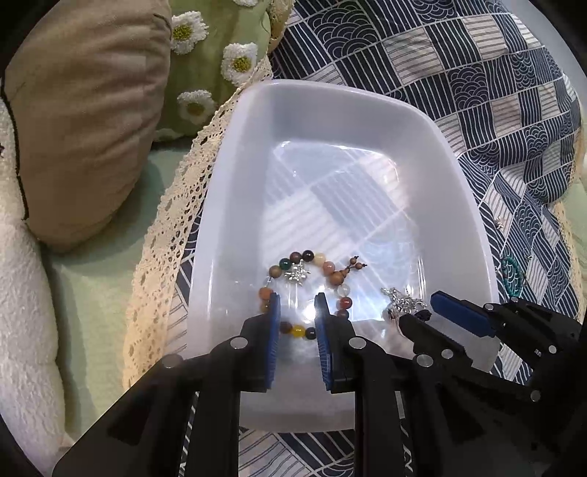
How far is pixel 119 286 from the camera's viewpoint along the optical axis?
0.165 metres

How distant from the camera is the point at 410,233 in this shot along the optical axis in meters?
0.212

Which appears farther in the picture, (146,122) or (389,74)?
(389,74)

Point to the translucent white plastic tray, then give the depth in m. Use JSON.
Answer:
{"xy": [330, 110], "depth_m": 0.215}

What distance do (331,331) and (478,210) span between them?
17.2 centimetres

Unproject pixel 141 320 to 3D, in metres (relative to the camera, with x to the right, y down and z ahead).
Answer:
(-0.123, 0.062, 0.145)

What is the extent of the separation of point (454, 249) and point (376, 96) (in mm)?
179

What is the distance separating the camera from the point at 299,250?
0.193 meters

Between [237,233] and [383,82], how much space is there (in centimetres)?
27.8

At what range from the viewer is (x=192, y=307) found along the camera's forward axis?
102 mm

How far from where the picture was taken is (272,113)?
0.207m

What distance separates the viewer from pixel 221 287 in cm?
11.4

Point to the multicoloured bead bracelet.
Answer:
(312, 279)

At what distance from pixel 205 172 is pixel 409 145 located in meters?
0.222

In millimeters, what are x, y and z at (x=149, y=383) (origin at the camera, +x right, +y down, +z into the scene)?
(-48, 46, 53)

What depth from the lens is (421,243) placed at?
203mm

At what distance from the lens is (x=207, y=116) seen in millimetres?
198

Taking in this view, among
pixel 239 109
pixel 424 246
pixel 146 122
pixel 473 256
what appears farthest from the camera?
pixel 424 246

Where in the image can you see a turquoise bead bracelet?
(512, 273)

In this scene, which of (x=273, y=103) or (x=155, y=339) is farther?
(x=273, y=103)
